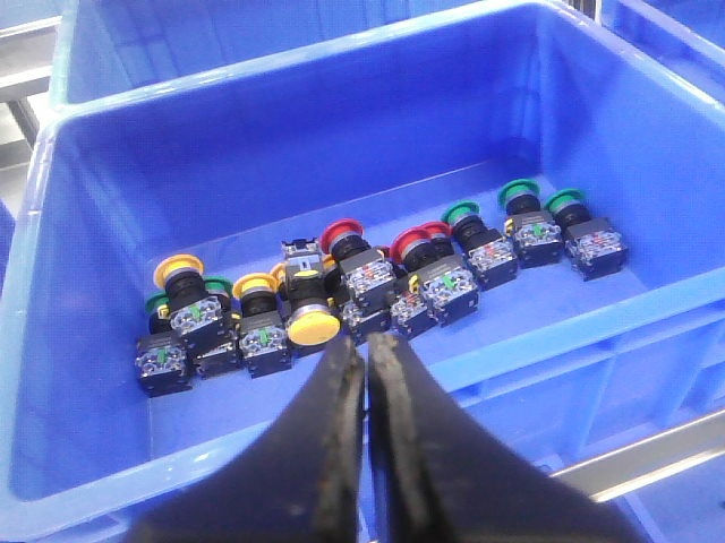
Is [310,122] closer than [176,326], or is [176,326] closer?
[176,326]

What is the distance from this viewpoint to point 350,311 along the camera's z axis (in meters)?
0.430

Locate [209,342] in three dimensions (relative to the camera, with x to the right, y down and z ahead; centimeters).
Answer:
(-11.3, 7.0, 40.7)

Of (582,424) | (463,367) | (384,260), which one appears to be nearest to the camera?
(463,367)

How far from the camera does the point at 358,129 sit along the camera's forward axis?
502 millimetres

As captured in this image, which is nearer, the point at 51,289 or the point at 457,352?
the point at 51,289

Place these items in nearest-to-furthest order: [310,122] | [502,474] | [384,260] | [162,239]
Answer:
[502,474], [384,260], [310,122], [162,239]

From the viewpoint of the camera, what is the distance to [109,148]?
44.5 cm

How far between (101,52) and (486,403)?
57.3 centimetres

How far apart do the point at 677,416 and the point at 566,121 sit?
25.3 centimetres

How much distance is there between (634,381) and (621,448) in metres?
0.071

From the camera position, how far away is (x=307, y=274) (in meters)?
0.417

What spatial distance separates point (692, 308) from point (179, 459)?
0.746 feet

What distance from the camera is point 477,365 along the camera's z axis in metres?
0.238

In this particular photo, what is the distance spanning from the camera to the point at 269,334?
42.3 cm

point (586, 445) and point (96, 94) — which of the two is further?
point (96, 94)

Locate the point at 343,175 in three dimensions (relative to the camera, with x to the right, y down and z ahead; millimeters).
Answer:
(-19, -68, 534)

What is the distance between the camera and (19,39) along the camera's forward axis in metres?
0.961

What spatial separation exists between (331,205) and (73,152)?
0.753ft

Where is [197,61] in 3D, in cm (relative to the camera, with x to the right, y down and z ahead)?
(-21.9, -24.4, 73.8)

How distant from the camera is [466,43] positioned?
0.478 metres

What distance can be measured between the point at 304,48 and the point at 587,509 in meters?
0.452

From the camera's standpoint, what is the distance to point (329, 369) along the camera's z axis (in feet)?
0.322
